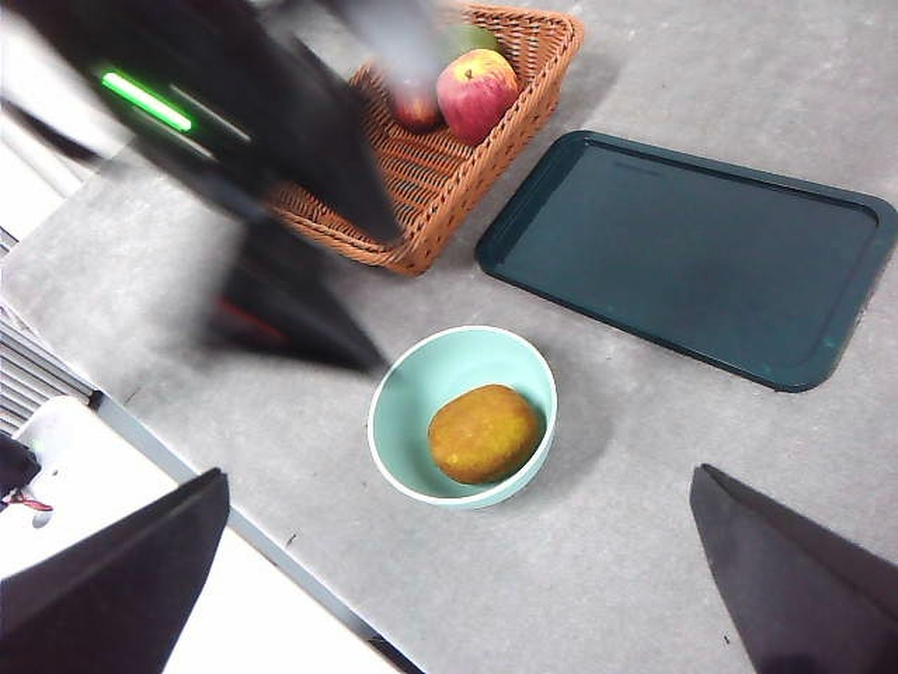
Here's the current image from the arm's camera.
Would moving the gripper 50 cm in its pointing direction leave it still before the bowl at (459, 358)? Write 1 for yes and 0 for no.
0
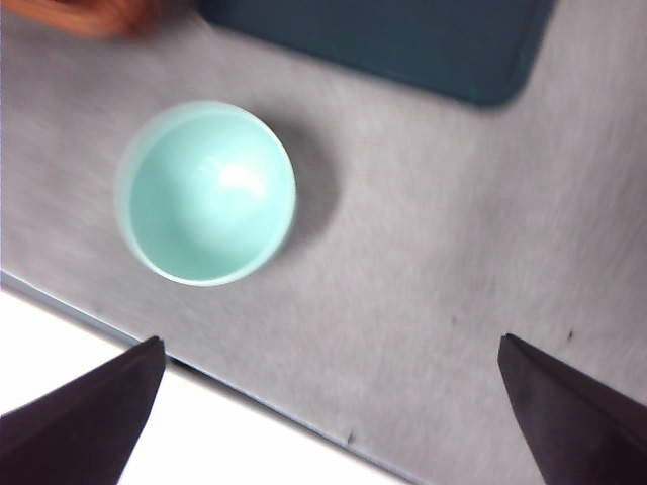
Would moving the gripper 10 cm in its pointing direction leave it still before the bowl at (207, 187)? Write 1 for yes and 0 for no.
1
